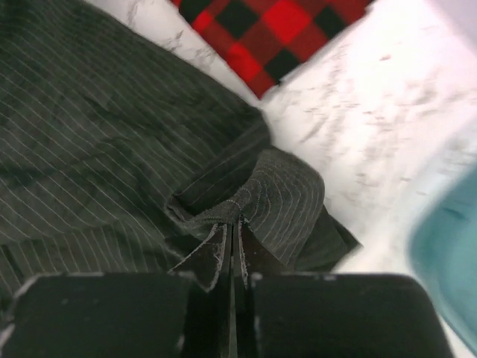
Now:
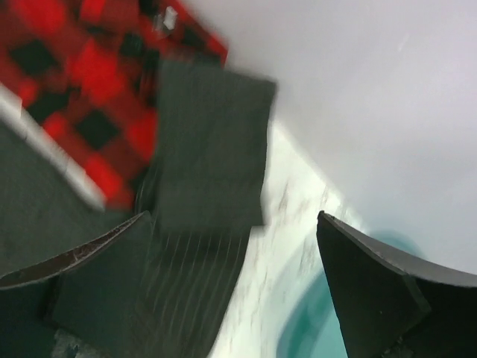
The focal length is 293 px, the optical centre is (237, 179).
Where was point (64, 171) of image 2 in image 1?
[210, 66]
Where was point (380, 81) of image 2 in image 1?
out of view
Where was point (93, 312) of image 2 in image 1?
on the gripper
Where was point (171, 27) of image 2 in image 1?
out of view
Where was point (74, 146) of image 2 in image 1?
[218, 41]
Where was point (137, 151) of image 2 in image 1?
[271, 41]
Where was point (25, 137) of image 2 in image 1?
[180, 40]
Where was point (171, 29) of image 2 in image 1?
out of view
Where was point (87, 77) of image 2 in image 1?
out of view
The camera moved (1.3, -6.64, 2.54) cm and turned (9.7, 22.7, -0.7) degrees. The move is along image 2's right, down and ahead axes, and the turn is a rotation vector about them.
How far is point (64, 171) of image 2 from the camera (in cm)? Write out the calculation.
In image 1: (210, 66)
Lens distortion: small
Corrected for the turn = (210, 66) rotated by (-9.7, -22.7, 0.7) degrees = (88, 109)
Disparity in y = 109 − 171 = -62 px
Pixels from centre = 109 − 179 = -70 px
Depth = (focal length × move down − pixels from centre × move ahead) / disparity = (293 × (-6.64) − (-70) × 2.54) / (-62) = (-1945.52 − (-177.8)) / (-62) = -1767.72 / (-62) = 28.5 cm
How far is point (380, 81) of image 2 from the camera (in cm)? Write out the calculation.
In image 1: out of view, so can't triangulate
Depth ≈ 28.6 cm
